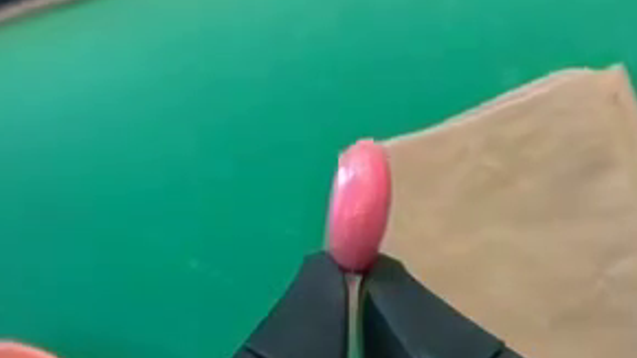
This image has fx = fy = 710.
Input: Camera distance of the point at (31, 73)?
Output: 458 mm
Input: Which of these is closer to the viewer: the point at (62, 174) or the point at (539, 174)?
Output: The point at (539, 174)
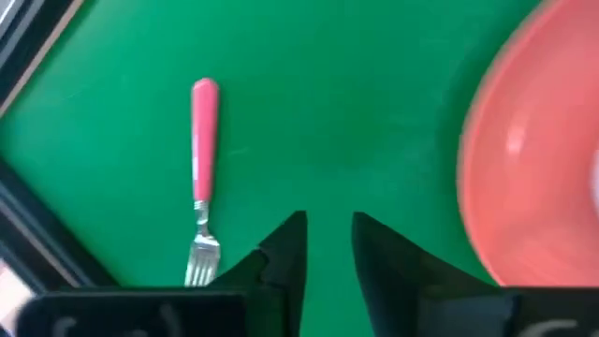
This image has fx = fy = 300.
Input: Camera distance of the point at (388, 256)?
Output: 71 mm
Input: Which of these is closer to the viewer: the point at (138, 277) or the pink-handled fork located at (202, 178)?
Output: The pink-handled fork located at (202, 178)
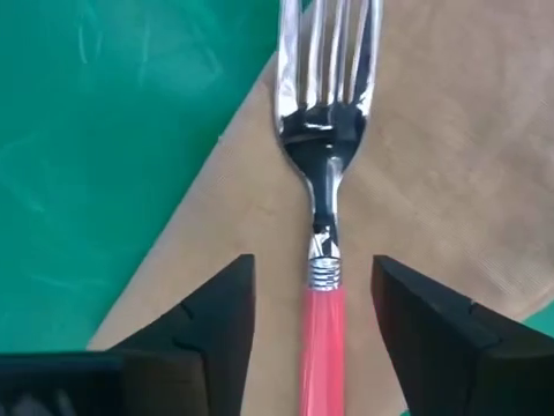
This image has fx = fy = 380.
Input: Camera distance of the pink-handled fork located at (324, 138)?
Output: 108 mm
